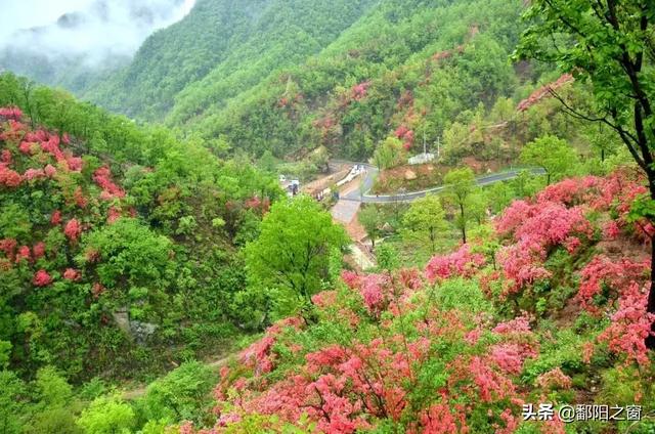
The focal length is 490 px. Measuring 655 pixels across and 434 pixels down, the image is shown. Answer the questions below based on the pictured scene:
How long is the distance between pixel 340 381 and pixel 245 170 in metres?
45.2

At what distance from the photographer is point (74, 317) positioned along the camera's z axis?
35.5 metres

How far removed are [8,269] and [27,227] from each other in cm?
358

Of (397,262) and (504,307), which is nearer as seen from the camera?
(397,262)

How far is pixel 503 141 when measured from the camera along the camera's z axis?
260ft

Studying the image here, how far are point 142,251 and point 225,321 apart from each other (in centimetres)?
863

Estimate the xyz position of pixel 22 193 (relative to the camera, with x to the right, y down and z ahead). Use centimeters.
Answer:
(-2448, -184, 3891)

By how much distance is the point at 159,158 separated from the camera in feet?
163

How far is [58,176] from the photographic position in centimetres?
3969

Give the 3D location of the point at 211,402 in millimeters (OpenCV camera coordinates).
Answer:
(-5431, 8685, 22703)

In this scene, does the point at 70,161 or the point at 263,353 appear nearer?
the point at 263,353

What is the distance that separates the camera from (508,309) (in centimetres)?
1596

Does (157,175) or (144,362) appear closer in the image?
(144,362)

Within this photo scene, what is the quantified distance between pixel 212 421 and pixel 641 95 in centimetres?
1750

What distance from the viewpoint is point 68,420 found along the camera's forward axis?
22.7 metres

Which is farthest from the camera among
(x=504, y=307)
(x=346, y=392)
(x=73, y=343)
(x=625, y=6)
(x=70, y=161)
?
(x=70, y=161)

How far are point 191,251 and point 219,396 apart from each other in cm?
2361

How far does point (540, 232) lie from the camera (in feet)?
57.9

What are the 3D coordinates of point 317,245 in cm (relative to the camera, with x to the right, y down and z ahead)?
(-51, 147, 2534)

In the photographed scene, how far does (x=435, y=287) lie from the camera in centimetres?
1178

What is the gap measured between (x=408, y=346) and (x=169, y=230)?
3739 cm

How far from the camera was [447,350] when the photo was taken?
9516 mm

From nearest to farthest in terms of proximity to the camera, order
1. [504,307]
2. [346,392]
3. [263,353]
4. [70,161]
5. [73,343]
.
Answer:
1. [346,392]
2. [504,307]
3. [263,353]
4. [73,343]
5. [70,161]
